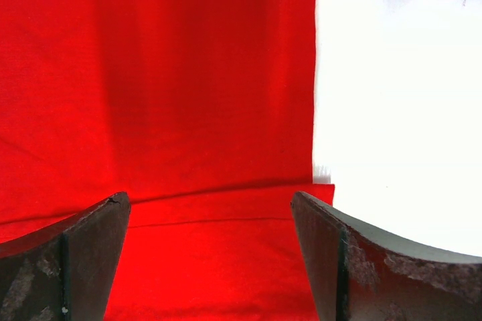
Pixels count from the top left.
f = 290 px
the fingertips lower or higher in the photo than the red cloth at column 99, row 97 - lower
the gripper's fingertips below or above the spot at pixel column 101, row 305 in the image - above
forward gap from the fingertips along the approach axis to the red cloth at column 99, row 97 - 3.3 inches
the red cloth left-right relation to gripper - left
